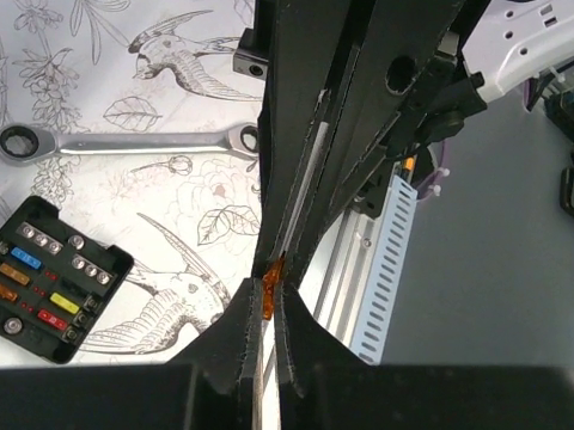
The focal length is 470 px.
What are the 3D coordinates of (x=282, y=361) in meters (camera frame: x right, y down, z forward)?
(-0.001, 0.026, 0.082)

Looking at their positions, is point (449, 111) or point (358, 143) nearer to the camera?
point (358, 143)

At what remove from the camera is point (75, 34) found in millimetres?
402

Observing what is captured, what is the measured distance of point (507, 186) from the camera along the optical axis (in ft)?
2.112

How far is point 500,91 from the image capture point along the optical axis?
1.337 feet

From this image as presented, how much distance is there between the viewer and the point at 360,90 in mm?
132

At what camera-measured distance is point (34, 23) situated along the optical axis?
1.266 ft

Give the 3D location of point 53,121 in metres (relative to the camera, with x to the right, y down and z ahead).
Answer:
(-0.187, -0.075, 0.371)

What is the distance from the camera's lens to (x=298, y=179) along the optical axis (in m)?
0.143

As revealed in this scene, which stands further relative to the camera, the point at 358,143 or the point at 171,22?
the point at 171,22

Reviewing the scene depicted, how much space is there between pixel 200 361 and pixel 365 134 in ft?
0.271

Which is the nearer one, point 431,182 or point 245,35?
point 245,35

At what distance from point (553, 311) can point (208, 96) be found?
0.518m

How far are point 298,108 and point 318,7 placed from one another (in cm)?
2.7

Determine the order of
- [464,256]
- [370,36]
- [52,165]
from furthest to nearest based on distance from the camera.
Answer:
[464,256]
[52,165]
[370,36]

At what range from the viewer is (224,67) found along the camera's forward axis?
47.2 cm

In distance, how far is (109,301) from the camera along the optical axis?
322 millimetres

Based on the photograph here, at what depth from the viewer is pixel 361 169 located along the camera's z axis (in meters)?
0.186

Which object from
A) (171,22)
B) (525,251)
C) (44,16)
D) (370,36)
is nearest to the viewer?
(370,36)

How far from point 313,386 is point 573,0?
43.3cm

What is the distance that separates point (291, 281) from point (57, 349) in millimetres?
225

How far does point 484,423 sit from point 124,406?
2.5 cm

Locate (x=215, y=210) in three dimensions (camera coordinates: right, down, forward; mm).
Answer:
(-64, -4, 421)
